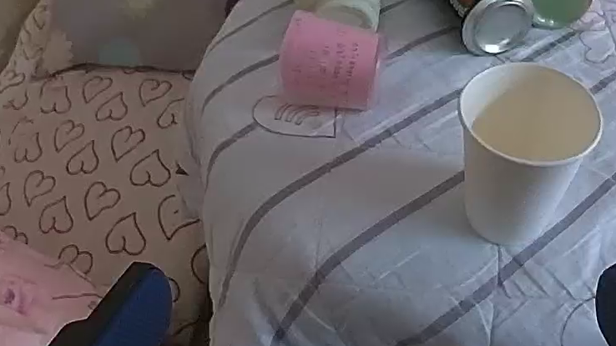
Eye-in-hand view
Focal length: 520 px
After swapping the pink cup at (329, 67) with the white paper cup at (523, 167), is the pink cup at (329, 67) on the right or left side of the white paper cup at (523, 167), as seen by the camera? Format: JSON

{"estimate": "right"}

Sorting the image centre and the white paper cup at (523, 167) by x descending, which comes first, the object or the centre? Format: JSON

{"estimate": "the object"}

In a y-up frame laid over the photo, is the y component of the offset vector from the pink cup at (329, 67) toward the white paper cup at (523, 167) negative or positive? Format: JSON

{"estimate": "negative"}

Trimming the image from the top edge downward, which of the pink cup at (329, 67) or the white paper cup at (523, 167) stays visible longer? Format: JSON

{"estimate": "the white paper cup"}

